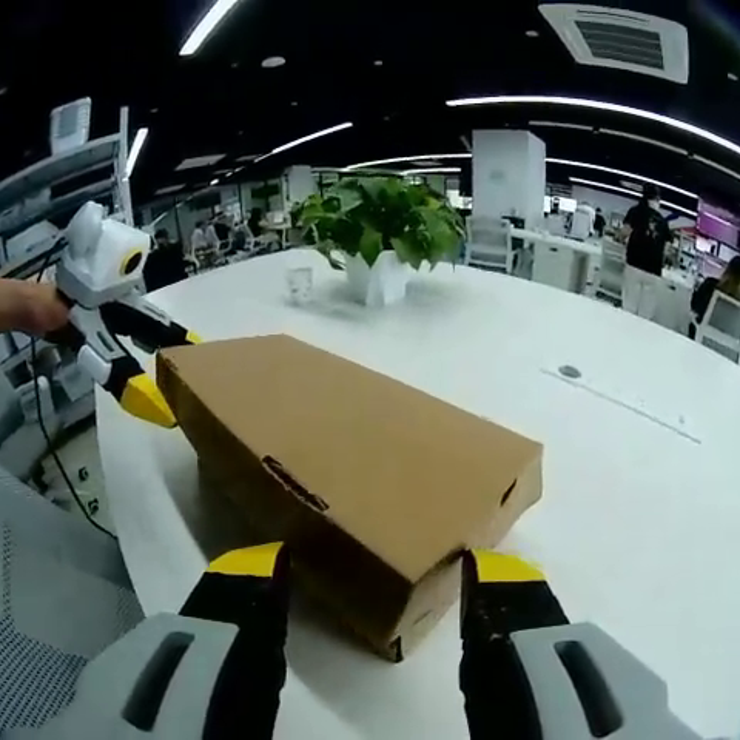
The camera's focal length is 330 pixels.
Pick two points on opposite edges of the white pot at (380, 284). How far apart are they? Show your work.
Physical span ≈ 14.6 cm
Opposite edges: (349, 282), (411, 277)
Span in pixels = √((411 − 349)² + (282 − 277)²) = 62 px
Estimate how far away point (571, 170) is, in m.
4.290
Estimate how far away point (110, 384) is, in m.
0.173
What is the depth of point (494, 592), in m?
0.074
